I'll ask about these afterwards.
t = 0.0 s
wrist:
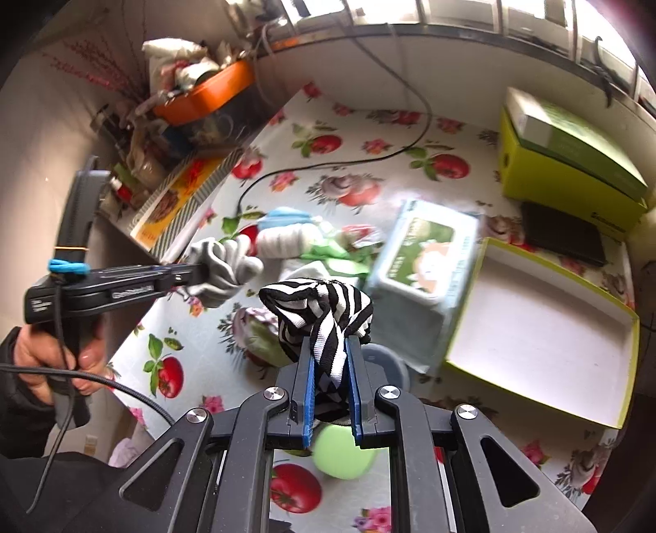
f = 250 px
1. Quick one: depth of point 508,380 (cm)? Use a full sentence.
Point 508,380 sits 20 cm from the camera.
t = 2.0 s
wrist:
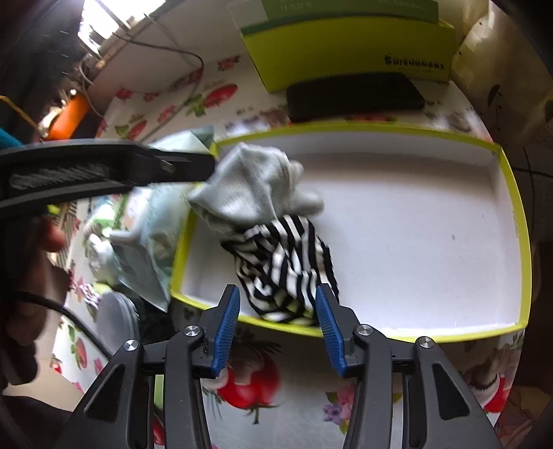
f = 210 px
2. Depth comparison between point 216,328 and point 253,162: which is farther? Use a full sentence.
Between point 216,328 and point 253,162, the object deeper in the scene is point 253,162.
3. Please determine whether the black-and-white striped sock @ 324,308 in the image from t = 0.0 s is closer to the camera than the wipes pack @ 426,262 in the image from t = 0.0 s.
Yes
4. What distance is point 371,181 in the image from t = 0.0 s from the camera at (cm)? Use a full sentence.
The distance between the lens and point 371,181 in the image from t = 0.0 s is 38 cm.
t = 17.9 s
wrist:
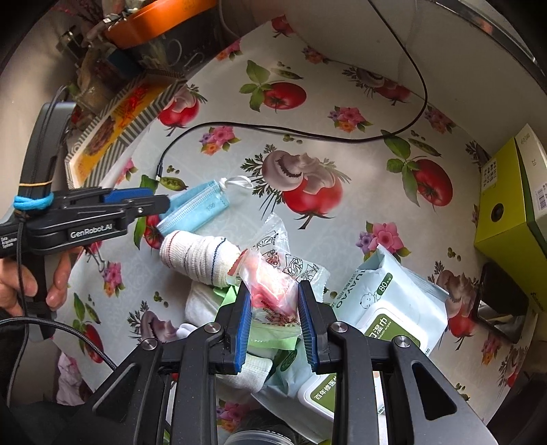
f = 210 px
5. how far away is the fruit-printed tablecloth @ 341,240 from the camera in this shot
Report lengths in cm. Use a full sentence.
The fruit-printed tablecloth @ 341,240 appears at a camera distance of 21 cm.
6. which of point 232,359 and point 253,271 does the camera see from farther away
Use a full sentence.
Of point 232,359 and point 253,271, the one sitting further away is point 253,271.
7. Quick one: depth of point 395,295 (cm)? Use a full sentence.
From where the picture was taken, point 395,295 is about 13 cm away.
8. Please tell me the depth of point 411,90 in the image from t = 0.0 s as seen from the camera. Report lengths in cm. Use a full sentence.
From the lens, point 411,90 in the image from t = 0.0 s is about 38 cm away.
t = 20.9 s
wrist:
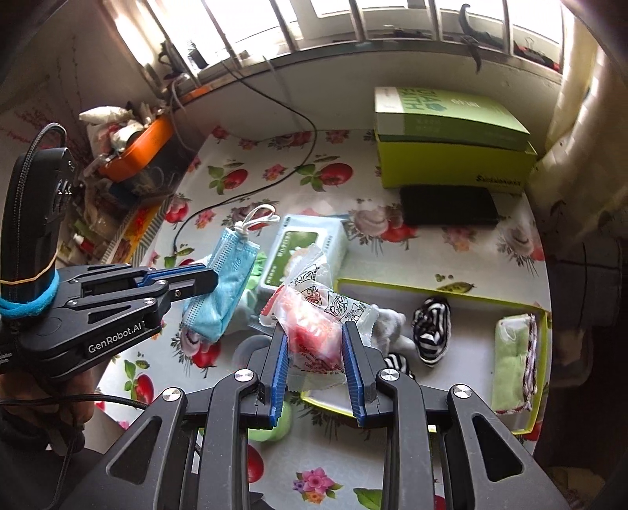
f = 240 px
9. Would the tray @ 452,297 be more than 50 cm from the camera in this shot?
No
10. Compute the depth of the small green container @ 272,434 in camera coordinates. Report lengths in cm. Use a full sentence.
The z-distance from the camera to the small green container @ 272,434 is 21 cm.
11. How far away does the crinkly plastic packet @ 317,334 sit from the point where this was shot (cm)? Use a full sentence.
The crinkly plastic packet @ 317,334 lies at roughly 11 cm from the camera.
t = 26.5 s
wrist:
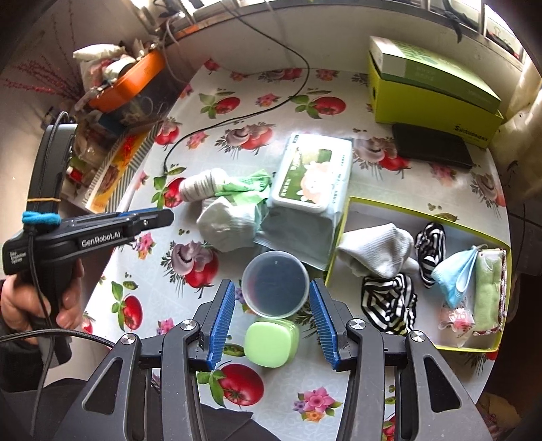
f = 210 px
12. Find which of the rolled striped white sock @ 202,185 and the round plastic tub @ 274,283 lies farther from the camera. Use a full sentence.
Checking the rolled striped white sock @ 202,185 against the round plastic tub @ 274,283, the farther from the camera turns out to be the rolled striped white sock.
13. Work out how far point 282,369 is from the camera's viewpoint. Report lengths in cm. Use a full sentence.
From the look of it, point 282,369 is 22 cm from the camera.
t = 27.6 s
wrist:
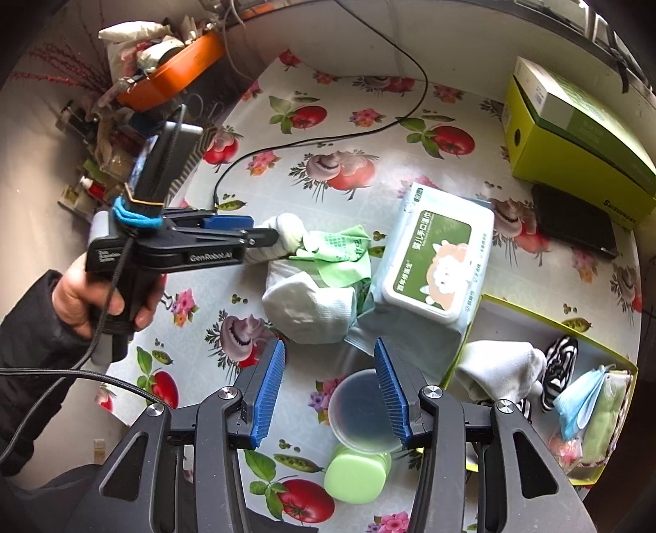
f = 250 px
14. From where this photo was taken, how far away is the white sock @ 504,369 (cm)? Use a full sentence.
The camera sees the white sock @ 504,369 at a depth of 15 cm.
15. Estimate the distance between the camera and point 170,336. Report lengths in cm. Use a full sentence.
The distance from the camera to point 170,336 comes out to 31 cm.
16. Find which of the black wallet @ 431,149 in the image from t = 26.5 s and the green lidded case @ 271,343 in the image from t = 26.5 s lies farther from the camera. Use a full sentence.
From the camera's viewpoint, the farther of the black wallet @ 431,149 in the image from t = 26.5 s and the green lidded case @ 271,343 in the image from t = 26.5 s is the black wallet.
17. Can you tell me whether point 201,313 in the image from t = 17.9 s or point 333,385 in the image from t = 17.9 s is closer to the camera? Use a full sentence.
Point 201,313 in the image from t = 17.9 s and point 333,385 in the image from t = 17.9 s differ in depth, and the closer of them is point 333,385 in the image from t = 17.9 s.
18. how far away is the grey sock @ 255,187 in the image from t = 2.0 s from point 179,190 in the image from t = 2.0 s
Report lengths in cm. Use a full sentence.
Going straight from point 179,190 in the image from t = 2.0 s to the grey sock @ 255,187 in the image from t = 2.0 s covers 8 cm.
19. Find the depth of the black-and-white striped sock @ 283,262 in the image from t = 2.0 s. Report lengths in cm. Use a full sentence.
The distance from the camera to the black-and-white striped sock @ 283,262 in the image from t = 2.0 s comes out to 13 cm.
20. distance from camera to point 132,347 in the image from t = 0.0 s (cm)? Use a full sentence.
The camera sees point 132,347 in the image from t = 0.0 s at a depth of 34 cm.
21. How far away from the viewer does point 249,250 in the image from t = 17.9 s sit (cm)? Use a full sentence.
The camera sees point 249,250 in the image from t = 17.9 s at a depth of 13 cm.
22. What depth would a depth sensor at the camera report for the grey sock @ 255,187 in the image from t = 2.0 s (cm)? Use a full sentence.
The distance from the camera to the grey sock @ 255,187 in the image from t = 2.0 s comes out to 14 cm.
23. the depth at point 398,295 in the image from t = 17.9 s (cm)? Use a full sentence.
The scene depth at point 398,295 in the image from t = 17.9 s is 13 cm.
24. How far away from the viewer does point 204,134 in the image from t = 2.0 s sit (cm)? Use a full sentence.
Looking through the camera, point 204,134 in the image from t = 2.0 s is about 19 cm away.
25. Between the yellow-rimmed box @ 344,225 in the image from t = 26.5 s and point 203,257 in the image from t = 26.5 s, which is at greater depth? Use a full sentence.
Of the yellow-rimmed box @ 344,225 in the image from t = 26.5 s and point 203,257 in the image from t = 26.5 s, the more distant from the viewpoint is point 203,257 in the image from t = 26.5 s.
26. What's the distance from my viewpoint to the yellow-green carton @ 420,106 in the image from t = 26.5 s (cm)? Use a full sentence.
The camera is separated from the yellow-green carton @ 420,106 in the image from t = 26.5 s by 24 cm.
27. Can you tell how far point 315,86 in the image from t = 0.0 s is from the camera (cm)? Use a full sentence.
From the look of it, point 315,86 in the image from t = 0.0 s is 47 cm from the camera.
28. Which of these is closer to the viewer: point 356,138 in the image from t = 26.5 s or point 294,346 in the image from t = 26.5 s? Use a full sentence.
Between point 356,138 in the image from t = 26.5 s and point 294,346 in the image from t = 26.5 s, the one that comes first in depth is point 294,346 in the image from t = 26.5 s.
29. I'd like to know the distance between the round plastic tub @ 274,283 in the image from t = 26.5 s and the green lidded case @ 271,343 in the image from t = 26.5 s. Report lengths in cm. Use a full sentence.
The direct distance between the round plastic tub @ 274,283 in the image from t = 26.5 s and the green lidded case @ 271,343 in the image from t = 26.5 s works out to 6 cm.
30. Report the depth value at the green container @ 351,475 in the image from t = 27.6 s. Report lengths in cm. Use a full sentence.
The green container @ 351,475 in the image from t = 27.6 s appears at a camera distance of 15 cm.
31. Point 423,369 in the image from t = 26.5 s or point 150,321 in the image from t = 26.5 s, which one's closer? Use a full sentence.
Between point 150,321 in the image from t = 26.5 s and point 423,369 in the image from t = 26.5 s, the one closer to the camera is point 423,369 in the image from t = 26.5 s.
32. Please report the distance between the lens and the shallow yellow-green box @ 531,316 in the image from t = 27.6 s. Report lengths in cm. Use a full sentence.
Seen from the camera, the shallow yellow-green box @ 531,316 in the image from t = 27.6 s lies at a depth of 18 cm.
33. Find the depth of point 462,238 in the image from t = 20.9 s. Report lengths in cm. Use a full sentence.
The camera sees point 462,238 in the image from t = 20.9 s at a depth of 31 cm.
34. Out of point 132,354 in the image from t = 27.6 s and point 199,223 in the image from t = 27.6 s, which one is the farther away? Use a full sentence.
Out of point 132,354 in the image from t = 27.6 s and point 199,223 in the image from t = 27.6 s, the one further from the camera is point 132,354 in the image from t = 27.6 s.
